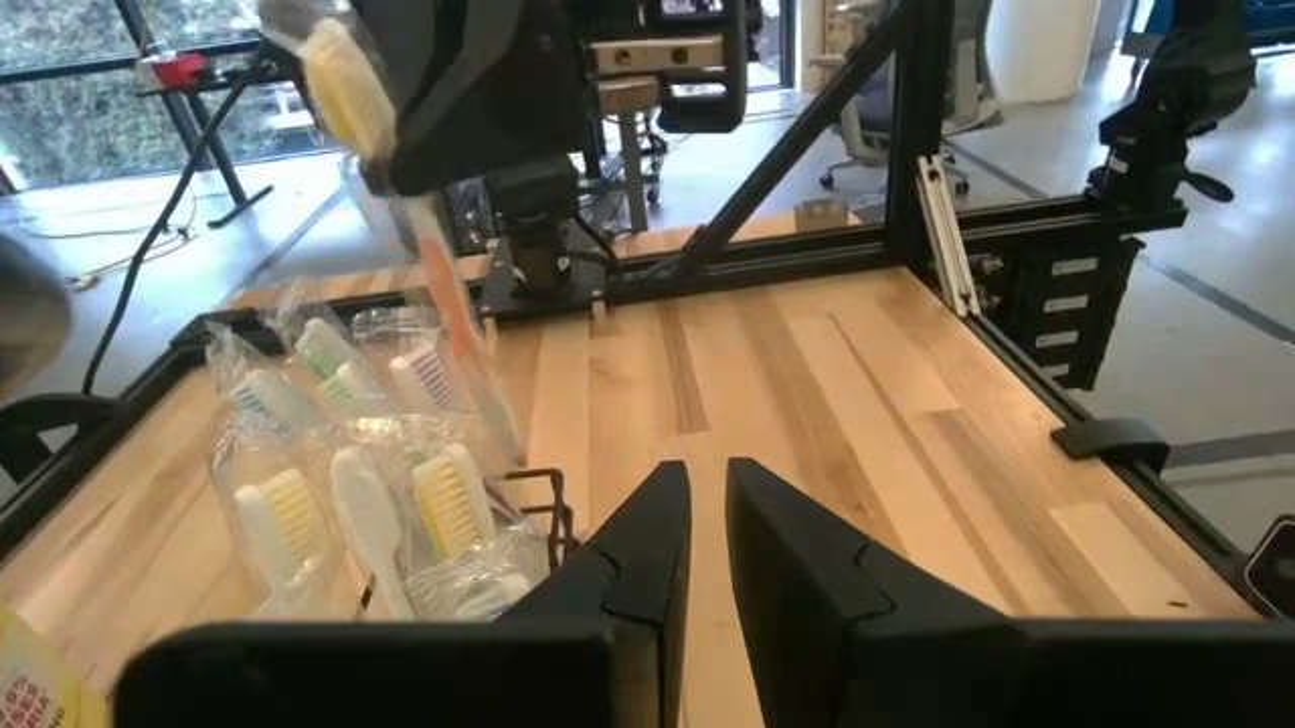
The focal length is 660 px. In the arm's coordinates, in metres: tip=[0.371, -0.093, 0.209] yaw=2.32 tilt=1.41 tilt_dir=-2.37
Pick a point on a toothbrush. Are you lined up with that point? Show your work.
Toothbrush: pixel (456, 518)
Spot straight below the gripper: below the image
Offset right in the image ≈ -0.065 m
Offset up in the image ≈ 0.043 m
Image right, in the arm's axes = (cos(yaw), sin(yaw)) = (cos(2.32), sin(2.32)) = (-0.681, 0.732)
Image up, in the arm's axes = (-sin(yaw), cos(yaw)) = (-0.732, -0.681)
Move = offset right × image right + offset up × image up = -0.065 × (-0.681, 0.732) + 0.043 × (-0.732, -0.681) = (0.013, -0.077) m
New position = tip + move = (0.371, -0.093) + (0.013, -0.077) = (0.384, -0.170) m
Length of the move = √(0.013² + (-0.077)²) = 0.078 m
Lined up (within 0.02 m)? 0.078 ≥ 0.02, so no
